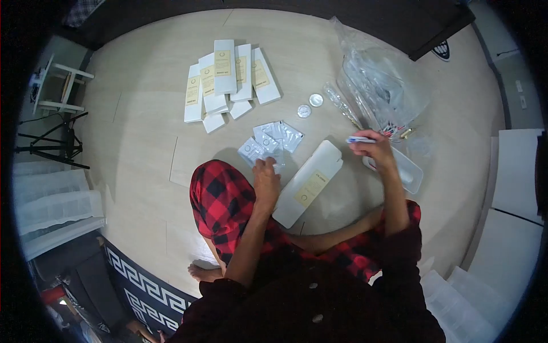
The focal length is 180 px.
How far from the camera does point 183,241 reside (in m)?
0.514

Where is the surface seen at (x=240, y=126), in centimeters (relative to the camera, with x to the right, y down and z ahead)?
(-12.0, -14.2, 48.0)

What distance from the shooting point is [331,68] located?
1.485 ft

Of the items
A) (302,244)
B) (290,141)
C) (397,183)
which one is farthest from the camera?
(290,141)

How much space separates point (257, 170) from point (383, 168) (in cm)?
29.2

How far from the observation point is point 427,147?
1.407 ft

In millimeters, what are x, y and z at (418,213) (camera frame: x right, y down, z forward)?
(400, 110, 387)

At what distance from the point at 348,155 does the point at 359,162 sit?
0.041 m

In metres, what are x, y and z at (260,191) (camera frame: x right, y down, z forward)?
(-0.050, 0.036, 0.403)

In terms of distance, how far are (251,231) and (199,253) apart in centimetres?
31.4

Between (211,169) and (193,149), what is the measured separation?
14.9 cm

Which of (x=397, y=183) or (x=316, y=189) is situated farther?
(x=316, y=189)

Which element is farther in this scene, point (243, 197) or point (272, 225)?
point (272, 225)

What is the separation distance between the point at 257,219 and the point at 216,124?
11.33 inches

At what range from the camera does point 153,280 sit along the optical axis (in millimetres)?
537

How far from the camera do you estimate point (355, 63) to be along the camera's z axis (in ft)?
1.156

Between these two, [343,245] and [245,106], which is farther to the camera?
[245,106]

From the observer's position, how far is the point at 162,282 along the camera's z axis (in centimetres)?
53.7

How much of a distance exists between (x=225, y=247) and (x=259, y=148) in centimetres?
27.6

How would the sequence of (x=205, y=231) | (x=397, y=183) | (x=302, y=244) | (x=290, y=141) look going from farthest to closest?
(x=290, y=141) → (x=302, y=244) → (x=205, y=231) → (x=397, y=183)

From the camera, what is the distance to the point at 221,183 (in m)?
0.398

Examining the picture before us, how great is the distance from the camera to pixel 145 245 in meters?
0.520

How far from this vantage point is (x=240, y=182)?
0.445 metres
